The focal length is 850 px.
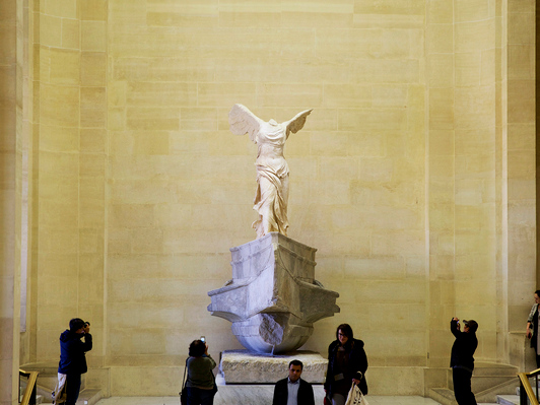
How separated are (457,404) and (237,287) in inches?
149

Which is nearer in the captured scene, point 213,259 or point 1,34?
point 1,34

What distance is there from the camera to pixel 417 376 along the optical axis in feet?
47.6

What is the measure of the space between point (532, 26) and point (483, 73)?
1.08 m

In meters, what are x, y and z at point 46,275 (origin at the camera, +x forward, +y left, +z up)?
(13.96, 3.69, -1.20)

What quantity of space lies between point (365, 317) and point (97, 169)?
527 cm

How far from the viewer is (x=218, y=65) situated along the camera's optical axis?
1496 cm

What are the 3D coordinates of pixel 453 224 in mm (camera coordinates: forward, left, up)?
(14415, -3129, -381)

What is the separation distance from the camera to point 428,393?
1427cm

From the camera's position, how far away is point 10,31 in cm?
893

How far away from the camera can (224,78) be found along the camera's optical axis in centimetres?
1494

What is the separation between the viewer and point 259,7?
15.1 metres

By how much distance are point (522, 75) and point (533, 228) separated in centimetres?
252

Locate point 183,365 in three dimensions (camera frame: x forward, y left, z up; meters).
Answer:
(14.47, 1.48, -2.80)

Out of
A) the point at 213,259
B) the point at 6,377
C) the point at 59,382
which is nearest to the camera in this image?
the point at 6,377

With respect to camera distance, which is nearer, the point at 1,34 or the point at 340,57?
the point at 1,34

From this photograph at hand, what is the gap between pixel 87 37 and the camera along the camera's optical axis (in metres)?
14.5

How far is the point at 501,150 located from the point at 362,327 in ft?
12.5

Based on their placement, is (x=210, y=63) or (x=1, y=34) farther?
(x=210, y=63)

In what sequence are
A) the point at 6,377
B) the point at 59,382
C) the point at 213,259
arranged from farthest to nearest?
1. the point at 213,259
2. the point at 59,382
3. the point at 6,377

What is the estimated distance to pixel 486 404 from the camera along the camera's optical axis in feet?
41.1

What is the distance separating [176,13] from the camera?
14999 mm

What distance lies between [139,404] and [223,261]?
2.88 meters
